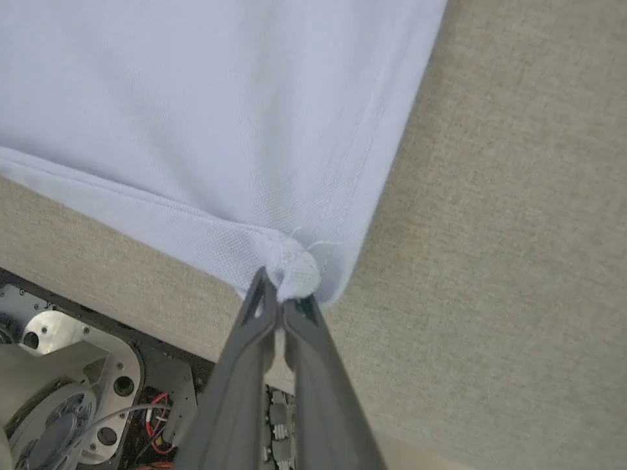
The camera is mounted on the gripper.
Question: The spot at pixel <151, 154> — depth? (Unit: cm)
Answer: Close to 15.1 centimeters.

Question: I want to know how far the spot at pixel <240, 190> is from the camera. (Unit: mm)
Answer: About 149 millimeters from the camera.

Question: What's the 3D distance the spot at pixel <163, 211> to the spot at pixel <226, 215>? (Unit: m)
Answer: Straight line: 0.029 meters.

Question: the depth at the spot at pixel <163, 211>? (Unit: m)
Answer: Around 0.142 meters.

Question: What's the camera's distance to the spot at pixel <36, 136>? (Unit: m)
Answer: About 0.152 meters from the camera.

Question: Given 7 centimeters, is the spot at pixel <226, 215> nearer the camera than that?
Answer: No.

